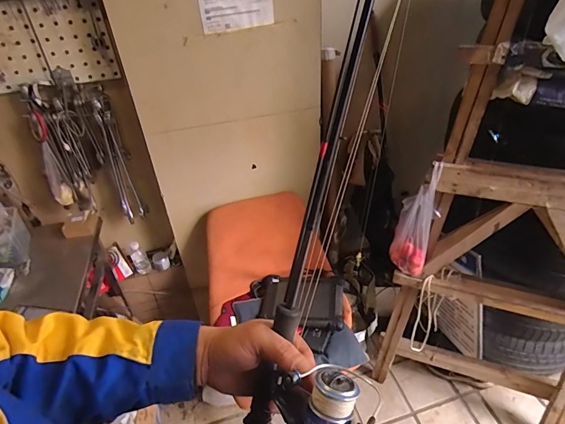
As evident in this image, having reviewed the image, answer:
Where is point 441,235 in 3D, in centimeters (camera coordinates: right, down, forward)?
(51.9, 7.7, 118.6)

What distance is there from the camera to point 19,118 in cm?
114.9

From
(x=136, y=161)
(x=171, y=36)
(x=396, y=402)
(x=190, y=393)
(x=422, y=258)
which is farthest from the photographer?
(x=396, y=402)

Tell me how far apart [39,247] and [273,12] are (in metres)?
1.035

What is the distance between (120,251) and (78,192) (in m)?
0.388

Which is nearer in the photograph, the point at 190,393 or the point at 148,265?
the point at 190,393

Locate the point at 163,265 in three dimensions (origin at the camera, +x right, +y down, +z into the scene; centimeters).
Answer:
(-50.0, 22.7, 152.7)

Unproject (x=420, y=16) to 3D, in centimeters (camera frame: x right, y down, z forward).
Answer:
(50.2, -71.5, 132.1)

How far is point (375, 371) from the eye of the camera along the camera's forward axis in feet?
4.999

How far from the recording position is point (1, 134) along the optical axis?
47.29 inches

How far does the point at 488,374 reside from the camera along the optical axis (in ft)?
4.453

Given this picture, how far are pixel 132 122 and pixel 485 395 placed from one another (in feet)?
5.600

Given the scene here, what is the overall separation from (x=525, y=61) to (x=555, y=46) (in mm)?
60

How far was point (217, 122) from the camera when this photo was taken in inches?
48.12

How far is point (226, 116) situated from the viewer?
48.18 inches

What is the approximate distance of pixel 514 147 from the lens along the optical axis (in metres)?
0.955

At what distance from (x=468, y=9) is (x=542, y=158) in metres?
0.675

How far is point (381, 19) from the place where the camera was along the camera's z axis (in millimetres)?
1290

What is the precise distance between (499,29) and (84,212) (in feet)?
4.314

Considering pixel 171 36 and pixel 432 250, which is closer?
pixel 171 36

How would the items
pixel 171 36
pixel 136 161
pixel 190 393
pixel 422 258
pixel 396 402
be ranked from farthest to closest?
pixel 396 402, pixel 136 161, pixel 422 258, pixel 171 36, pixel 190 393

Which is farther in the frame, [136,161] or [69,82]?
[136,161]

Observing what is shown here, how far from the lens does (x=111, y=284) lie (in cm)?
150.7
